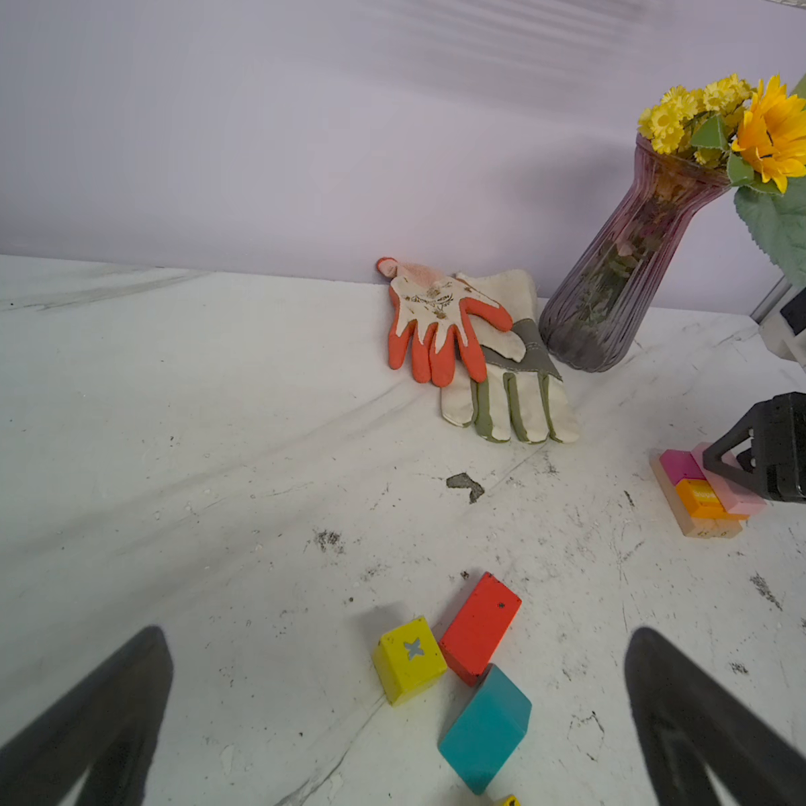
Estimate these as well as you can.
If I drag the orange block located at (702, 499) straight away from the red bar, which way does it move in the image, left or right?
right
Shifting my gaze from the red bar to the orange block located at (702, 499) in this shot, do my eyes move right or left?
right
If a cord tied at the lens exactly reached the grey cross, would it be too short for the orange block located at (702, 499)?
yes
For a loop over y counting up from 0 in top-left-origin pixel coordinates, which is reached first, the orange block located at (702, 499) or the grey cross?
the orange block
